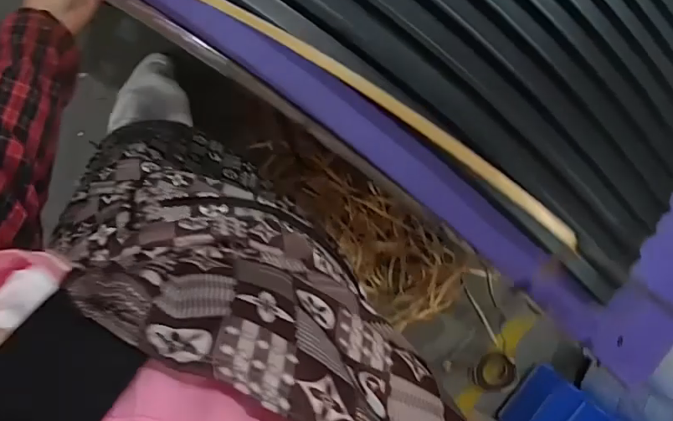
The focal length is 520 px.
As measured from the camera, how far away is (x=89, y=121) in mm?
1123

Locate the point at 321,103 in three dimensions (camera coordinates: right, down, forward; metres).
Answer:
(-0.014, -0.104, 0.490)

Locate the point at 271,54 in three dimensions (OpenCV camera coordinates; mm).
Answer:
(-61, -150, 474)

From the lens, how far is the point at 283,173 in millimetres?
1164

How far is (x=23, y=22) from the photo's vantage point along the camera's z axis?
0.321 meters

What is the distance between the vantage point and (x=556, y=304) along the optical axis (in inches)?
22.29

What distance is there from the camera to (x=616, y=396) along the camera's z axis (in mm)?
1352

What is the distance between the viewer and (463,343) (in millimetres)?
1350

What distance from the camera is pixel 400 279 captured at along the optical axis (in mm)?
1252

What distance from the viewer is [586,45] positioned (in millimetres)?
513

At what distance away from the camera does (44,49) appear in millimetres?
326
